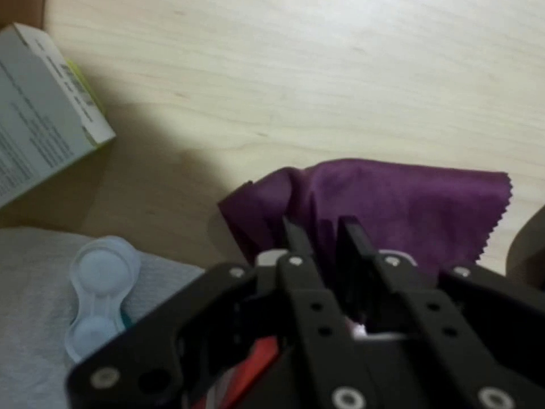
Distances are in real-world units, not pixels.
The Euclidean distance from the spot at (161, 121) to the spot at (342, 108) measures 83 mm.
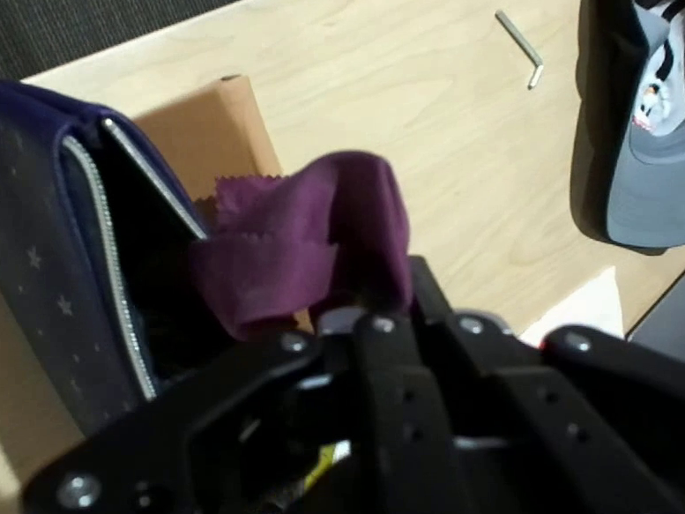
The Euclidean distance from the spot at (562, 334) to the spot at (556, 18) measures 419 mm.
